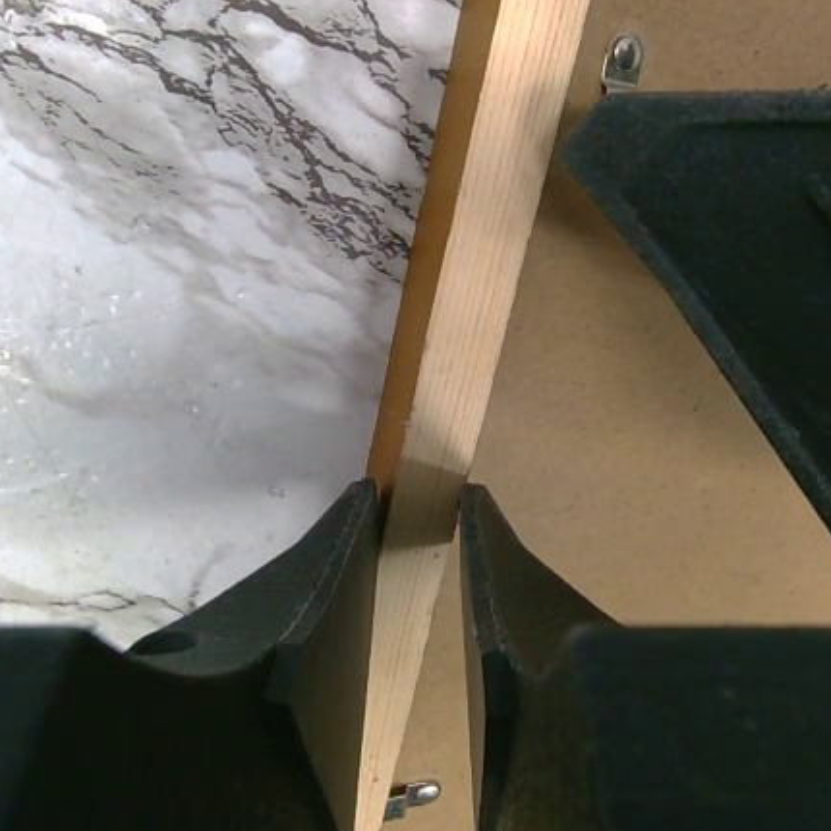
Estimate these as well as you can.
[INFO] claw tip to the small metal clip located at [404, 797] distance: 9 cm.
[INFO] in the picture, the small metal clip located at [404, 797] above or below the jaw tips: Below.
